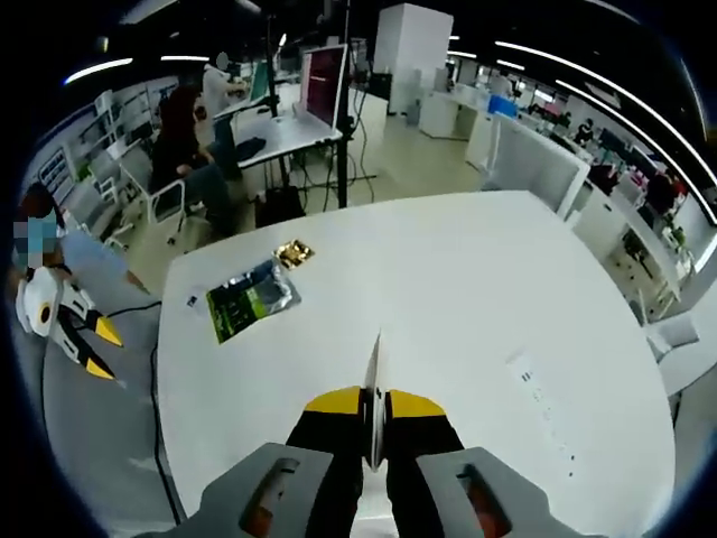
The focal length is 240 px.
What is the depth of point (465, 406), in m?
0.28
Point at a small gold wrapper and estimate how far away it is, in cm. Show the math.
Position in the image: (295, 252)
Endpoints: (280, 261), (305, 245)
Size in the image = sqrt((305 - 280)^2 + (261 - 245)^2) = 30 px
Real size: about 5.6 cm
Distance = focal length * real size / size in the image = 240 * 5.6 / 30 = 44.8 cm
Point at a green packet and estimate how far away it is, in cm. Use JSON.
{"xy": [250, 299], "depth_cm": 35.7}
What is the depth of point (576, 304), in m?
0.41
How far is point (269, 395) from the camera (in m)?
0.27
